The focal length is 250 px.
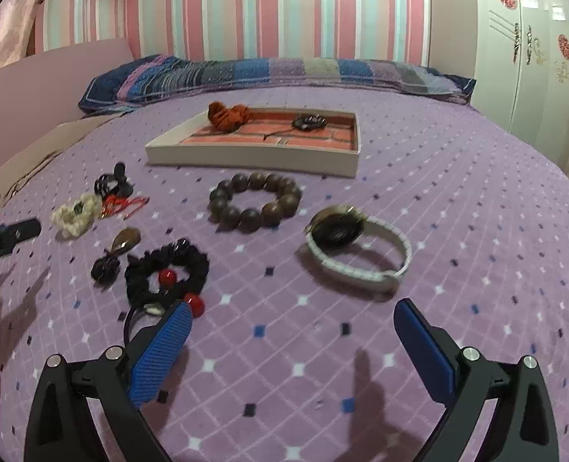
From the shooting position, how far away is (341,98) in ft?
2.457

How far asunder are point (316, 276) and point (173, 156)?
293 millimetres

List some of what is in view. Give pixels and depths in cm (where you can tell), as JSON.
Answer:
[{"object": "white tray", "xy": [251, 158], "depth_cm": 31.9}, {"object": "brown teardrop pendant", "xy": [124, 240], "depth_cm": 20.0}, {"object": "dark bracelet", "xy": [309, 123]}, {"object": "orange scrunchie", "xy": [229, 116], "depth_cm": 44.6}, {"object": "white wardrobe", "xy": [531, 58]}, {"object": "white-strapped watch", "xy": [355, 242], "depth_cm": 20.5}]

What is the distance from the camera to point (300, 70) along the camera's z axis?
38.03 inches

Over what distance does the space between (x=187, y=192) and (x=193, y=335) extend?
18.8 cm

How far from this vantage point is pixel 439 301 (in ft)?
0.495

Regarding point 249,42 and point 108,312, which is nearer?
point 108,312

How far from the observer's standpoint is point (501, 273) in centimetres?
16.2

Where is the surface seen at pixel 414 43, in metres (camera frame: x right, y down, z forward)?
(0.940, -1.387, 1.237)

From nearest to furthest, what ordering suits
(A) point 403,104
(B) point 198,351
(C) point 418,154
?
(B) point 198,351 → (C) point 418,154 → (A) point 403,104

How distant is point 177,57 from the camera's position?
1375mm

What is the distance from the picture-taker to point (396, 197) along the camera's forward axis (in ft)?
0.853

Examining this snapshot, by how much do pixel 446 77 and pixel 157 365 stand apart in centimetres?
176.3

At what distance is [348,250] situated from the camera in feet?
0.650

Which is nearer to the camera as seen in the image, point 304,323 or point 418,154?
point 304,323

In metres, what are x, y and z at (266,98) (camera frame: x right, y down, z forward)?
(-0.063, -0.449, 0.753)

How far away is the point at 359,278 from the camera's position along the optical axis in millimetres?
156

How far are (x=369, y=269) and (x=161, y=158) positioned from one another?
0.344 meters
